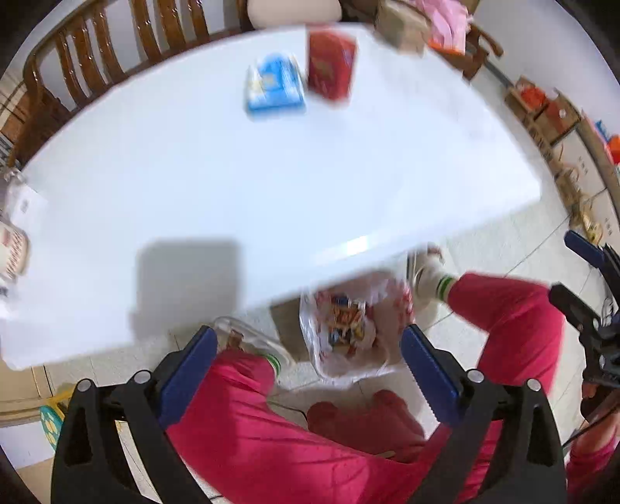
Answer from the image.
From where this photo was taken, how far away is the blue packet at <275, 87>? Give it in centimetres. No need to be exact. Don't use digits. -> Twenty-one centimetres
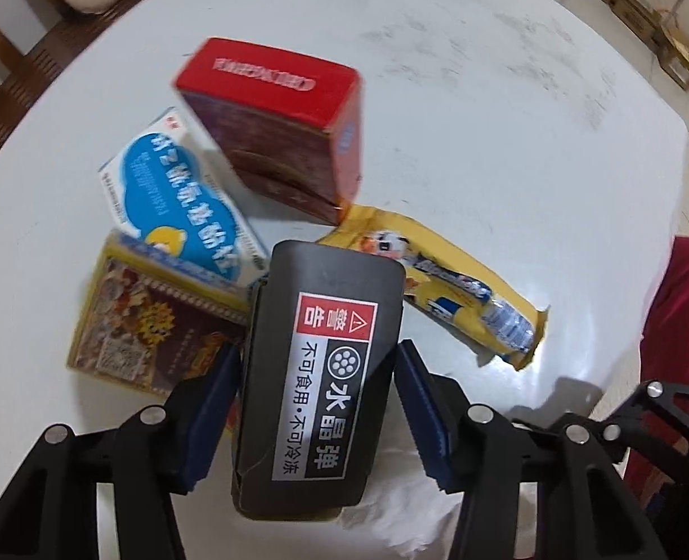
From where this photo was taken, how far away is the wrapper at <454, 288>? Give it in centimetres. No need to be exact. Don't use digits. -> Fourteen centimetres
